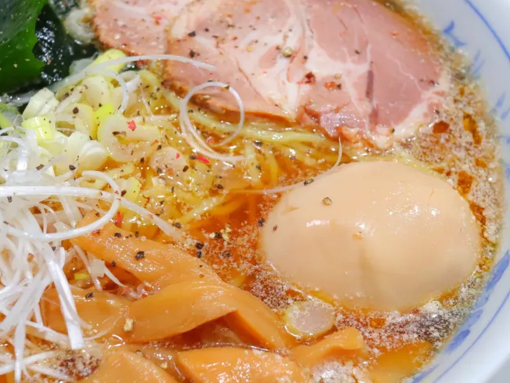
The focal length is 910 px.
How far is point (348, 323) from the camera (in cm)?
22.4
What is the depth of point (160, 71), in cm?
26.8
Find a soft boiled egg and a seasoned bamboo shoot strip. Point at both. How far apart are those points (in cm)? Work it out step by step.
Soft boiled egg: pixel (374, 235), depth: about 22.4 cm
Seasoned bamboo shoot strip: pixel (203, 310), depth: about 21.2 cm
Offset in the image plane: about 4.5 cm
Depth offset = 22.4 - 21.2 = 1.2 cm
Total distance = sqrt(offset in the image plane^2 + depth offset^2) = sqrt(4.5^2 + 1.2^2) = 4.7 cm
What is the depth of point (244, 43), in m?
0.271
